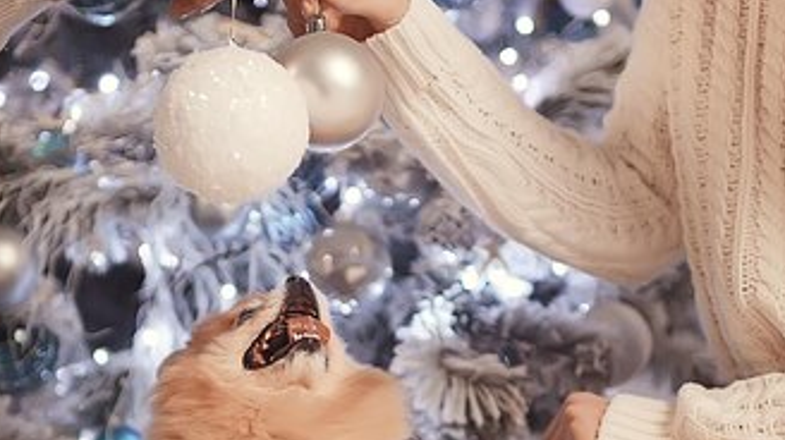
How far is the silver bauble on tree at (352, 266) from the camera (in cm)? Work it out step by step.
Opposite edges: (305, 261), (389, 261)
True size ~ 8.4 cm
Size in pixels = 389 - 305 = 84 px
Focal length ~ 1420 px
Distance from the camera = focal length * true size / size in pixels = 1420 * 8.4 / 84 = 142.0 cm
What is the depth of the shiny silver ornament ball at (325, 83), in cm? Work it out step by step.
Opposite edges: (310, 19), (359, 141)
True size ~ 9.6 cm
Size in pixels = sqrt((359 - 310)**2 + (141 - 19)**2) = 131 px
Distance from the camera = focal length * true size / size in pixels = 1420 * 9.6 / 131 = 104.1 cm
